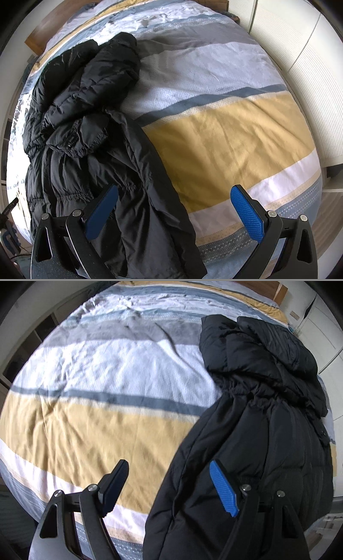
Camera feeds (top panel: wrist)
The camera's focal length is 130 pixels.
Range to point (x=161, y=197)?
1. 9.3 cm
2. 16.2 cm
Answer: 2. 16.2 cm
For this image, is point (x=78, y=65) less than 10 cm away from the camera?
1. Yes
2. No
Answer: 2. No
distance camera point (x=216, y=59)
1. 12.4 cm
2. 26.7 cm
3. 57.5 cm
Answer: 2. 26.7 cm
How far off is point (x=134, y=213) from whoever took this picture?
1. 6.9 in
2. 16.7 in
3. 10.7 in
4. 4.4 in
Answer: 1. 6.9 in
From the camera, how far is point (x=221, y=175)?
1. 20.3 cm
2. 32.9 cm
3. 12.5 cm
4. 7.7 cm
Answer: 1. 20.3 cm
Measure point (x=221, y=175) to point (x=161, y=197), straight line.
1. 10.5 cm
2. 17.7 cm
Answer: 1. 10.5 cm
